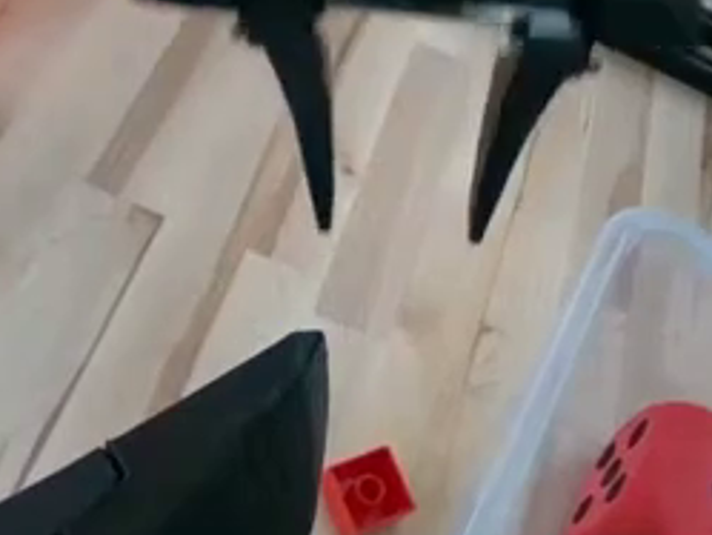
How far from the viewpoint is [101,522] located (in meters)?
0.067

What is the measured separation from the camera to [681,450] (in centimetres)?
41.5

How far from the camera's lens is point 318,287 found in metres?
0.494

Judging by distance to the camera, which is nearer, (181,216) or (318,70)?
(318,70)

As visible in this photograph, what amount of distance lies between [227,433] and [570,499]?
426 mm

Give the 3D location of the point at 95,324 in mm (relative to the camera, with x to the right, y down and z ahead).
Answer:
(-118, 25, 451)

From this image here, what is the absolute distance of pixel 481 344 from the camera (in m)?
0.506

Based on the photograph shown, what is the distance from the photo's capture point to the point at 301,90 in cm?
31.4

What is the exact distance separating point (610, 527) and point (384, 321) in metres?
0.156

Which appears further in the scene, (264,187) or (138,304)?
(264,187)

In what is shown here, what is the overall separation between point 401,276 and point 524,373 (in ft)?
0.281

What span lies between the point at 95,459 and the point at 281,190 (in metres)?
0.442

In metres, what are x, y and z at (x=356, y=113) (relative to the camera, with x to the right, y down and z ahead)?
(0.001, -0.093, 0.559)

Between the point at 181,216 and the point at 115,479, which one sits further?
the point at 181,216

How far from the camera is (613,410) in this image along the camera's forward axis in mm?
506

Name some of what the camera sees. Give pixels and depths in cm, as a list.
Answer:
- red block [370,496]: 43.9 cm
- pink die [687,504]: 40.0 cm

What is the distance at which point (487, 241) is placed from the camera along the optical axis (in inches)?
21.28

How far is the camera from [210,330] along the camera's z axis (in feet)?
1.528
